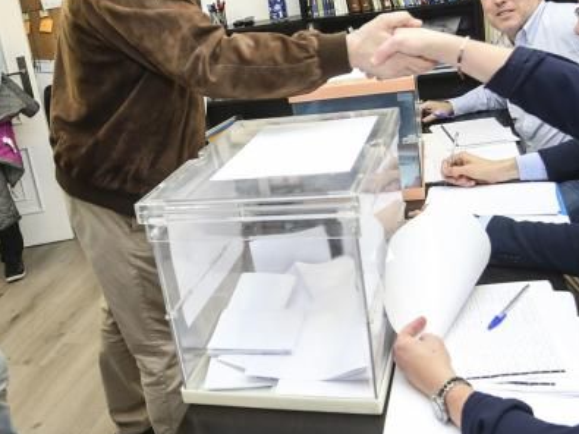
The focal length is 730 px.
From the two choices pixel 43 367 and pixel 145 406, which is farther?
pixel 43 367

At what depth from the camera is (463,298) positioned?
114 cm

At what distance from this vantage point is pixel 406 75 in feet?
4.72

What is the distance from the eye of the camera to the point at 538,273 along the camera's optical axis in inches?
51.3

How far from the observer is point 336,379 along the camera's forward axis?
1002 mm

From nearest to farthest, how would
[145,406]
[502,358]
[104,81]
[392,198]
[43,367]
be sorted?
[502,358] < [392,198] < [104,81] < [145,406] < [43,367]

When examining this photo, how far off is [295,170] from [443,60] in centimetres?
43

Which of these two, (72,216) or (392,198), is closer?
(392,198)

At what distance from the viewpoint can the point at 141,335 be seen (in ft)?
5.91

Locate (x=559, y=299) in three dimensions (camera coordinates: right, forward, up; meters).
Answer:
(0.40, 1.13, -0.12)

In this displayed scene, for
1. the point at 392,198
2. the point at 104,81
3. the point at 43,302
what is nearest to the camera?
the point at 392,198

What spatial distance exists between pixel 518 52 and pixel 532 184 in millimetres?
536

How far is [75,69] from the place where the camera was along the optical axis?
1.54m

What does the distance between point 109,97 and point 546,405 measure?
106 centimetres

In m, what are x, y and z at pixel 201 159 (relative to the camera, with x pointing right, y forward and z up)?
(-0.15, 1.20, 0.10)

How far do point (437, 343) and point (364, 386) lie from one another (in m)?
0.11

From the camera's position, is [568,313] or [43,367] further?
[43,367]

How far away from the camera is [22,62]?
3.94m

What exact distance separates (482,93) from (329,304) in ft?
6.09

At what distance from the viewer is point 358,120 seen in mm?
1248

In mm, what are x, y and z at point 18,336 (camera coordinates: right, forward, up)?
(-1171, 3101, -511)

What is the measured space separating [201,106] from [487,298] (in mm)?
853

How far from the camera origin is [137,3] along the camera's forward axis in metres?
1.35
